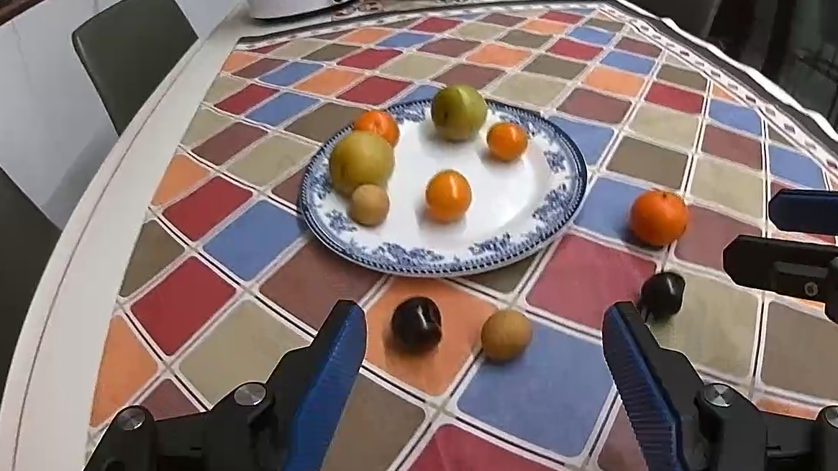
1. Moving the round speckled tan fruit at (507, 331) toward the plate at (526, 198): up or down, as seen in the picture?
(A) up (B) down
(A)
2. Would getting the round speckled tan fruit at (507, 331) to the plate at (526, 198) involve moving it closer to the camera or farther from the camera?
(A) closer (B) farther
(B)
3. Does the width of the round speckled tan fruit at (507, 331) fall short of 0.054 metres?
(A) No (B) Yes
(B)
